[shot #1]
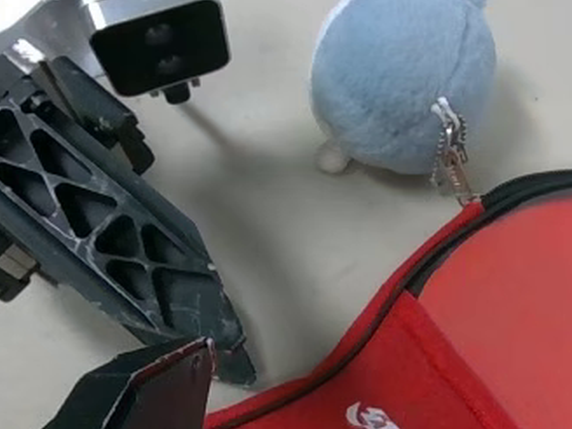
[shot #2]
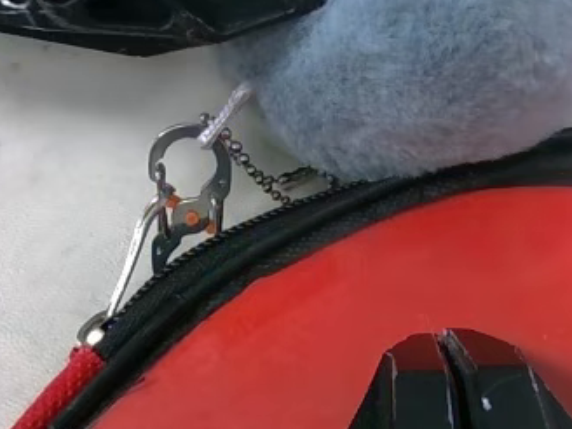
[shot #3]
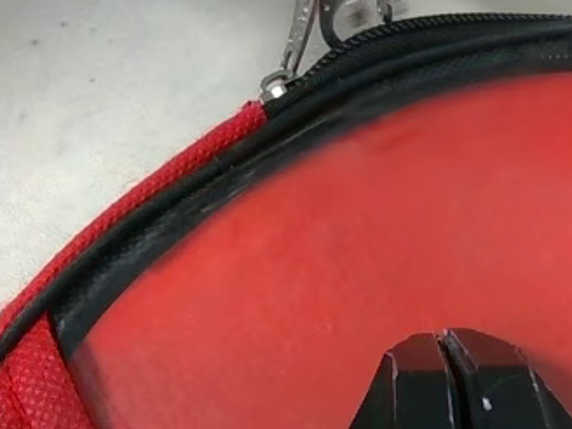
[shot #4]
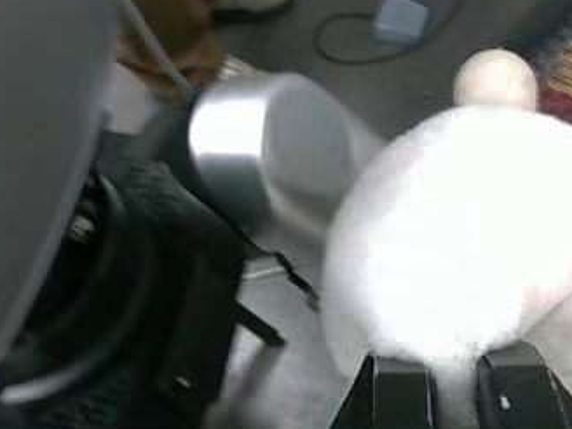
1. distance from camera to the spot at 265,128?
approximately 35.7 cm
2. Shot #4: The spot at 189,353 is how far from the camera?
approximately 28.8 cm
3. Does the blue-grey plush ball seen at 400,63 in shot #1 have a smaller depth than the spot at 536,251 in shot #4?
no
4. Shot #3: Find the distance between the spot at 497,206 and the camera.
approximately 11.2 cm
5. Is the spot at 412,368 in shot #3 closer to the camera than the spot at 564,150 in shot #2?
yes
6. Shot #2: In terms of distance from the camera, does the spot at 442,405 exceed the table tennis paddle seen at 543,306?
no
